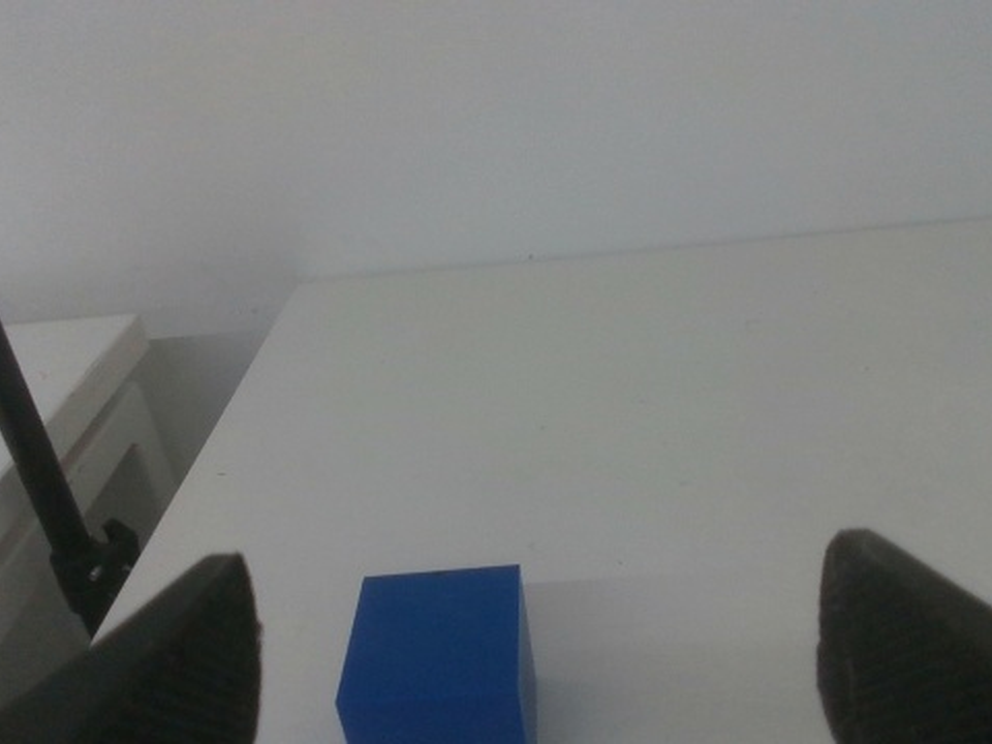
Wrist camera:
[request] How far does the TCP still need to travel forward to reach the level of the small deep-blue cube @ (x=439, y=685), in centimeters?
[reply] 11.1 centimeters
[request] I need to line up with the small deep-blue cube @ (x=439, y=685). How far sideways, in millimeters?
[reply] 24 millimeters to the left
